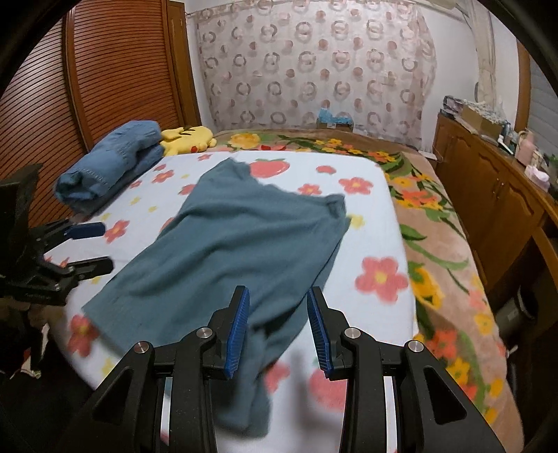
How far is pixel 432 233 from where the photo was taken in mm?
567

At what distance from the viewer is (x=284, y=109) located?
1831 millimetres

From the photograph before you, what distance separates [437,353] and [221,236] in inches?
17.90

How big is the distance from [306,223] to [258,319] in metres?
0.132

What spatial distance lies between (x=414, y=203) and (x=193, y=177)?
74.0 cm

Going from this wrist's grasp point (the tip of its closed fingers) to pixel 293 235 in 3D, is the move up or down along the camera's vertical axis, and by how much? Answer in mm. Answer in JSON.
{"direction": "up", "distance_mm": 41}

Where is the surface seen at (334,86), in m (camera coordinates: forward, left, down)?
(1.550, -0.523, -1.355)

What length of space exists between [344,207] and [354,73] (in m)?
1.893

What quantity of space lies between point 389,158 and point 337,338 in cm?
121.3

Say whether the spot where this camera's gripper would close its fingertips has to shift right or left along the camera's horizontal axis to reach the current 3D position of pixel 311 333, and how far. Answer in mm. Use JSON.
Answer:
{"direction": "right", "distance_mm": 28}

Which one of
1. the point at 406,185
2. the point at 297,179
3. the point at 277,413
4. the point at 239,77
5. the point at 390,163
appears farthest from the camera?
the point at 239,77

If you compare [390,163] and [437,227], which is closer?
[437,227]

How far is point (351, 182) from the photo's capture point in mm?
334

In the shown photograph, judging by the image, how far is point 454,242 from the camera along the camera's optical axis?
526mm

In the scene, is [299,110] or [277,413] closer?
[277,413]

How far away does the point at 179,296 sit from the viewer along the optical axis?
7.20 inches

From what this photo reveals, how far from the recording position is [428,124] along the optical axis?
145.0cm

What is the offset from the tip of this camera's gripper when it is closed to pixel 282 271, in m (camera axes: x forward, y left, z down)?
(0.075, -0.005, -0.006)

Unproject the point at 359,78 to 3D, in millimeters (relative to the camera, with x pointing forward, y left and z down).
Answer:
(1424, -726, -1403)

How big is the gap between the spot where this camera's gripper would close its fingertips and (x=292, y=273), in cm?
7.4

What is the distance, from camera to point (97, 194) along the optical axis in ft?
1.068

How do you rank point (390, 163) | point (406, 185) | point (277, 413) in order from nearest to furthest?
point (277, 413), point (406, 185), point (390, 163)

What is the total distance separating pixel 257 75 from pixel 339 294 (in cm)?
216.3

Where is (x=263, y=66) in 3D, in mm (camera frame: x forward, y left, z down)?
(1561, 115, -1606)

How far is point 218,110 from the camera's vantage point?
1996 mm

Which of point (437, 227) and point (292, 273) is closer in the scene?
point (292, 273)

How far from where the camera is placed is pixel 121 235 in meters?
0.287
